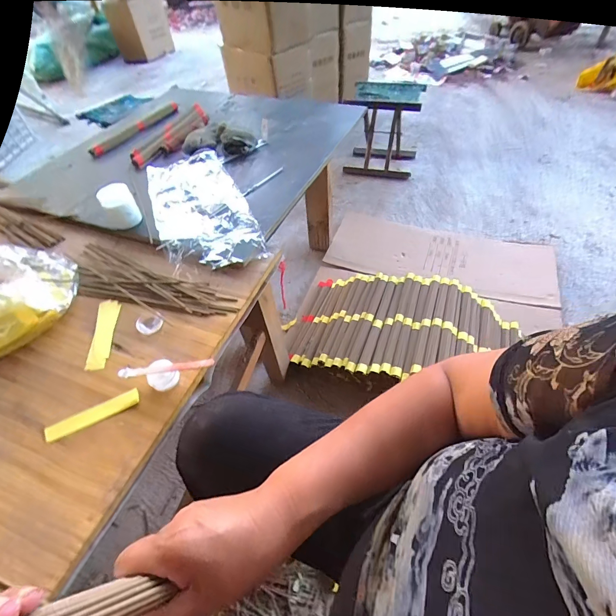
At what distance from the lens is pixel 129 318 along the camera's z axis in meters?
0.530

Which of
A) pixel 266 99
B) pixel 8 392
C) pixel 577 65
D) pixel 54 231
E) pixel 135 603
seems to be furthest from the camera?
pixel 577 65

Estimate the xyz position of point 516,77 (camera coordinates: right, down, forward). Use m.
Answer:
(1.272, -1.407, 2.076)

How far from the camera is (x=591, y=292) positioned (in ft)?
3.364

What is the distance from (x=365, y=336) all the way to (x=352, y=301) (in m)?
0.188

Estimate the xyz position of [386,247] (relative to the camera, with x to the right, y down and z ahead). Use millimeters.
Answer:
(278, -215, 1203)

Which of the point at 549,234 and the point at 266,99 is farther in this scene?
the point at 549,234

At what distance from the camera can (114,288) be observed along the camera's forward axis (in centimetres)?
56.5

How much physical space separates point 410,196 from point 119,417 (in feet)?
4.447

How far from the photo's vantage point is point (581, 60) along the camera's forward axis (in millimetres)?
1995

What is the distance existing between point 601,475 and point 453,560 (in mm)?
87

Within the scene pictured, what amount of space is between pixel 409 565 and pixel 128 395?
1.262ft

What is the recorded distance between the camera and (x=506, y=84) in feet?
6.830

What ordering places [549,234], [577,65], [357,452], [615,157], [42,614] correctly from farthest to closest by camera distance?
[577,65] → [615,157] → [549,234] → [357,452] → [42,614]

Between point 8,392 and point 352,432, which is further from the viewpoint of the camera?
point 8,392

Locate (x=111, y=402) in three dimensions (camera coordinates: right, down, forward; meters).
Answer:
(-0.255, 0.122, 0.441)

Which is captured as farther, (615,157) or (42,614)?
(615,157)

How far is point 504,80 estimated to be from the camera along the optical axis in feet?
6.966

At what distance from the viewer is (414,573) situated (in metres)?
0.196

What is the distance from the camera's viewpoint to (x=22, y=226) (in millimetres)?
710

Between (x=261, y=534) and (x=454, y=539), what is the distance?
0.121 meters

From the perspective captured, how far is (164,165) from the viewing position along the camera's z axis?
2.625 feet

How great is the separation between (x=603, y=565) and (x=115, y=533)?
34.31 inches
